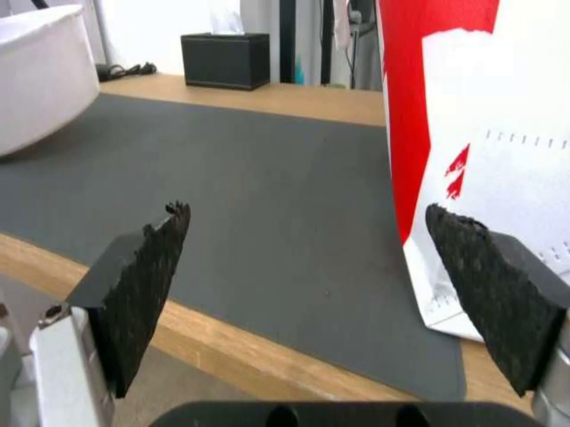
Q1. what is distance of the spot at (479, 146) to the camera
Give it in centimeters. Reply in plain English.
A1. From the lens, the spot at (479, 146) is about 16.3 centimeters away.

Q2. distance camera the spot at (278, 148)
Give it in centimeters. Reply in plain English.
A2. Measured from the camera, the spot at (278, 148) is 43.7 centimeters away.

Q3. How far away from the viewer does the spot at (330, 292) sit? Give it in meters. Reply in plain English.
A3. In camera coordinates, the spot at (330, 292) has a depth of 0.226 meters.

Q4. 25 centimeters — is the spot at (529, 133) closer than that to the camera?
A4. Yes.

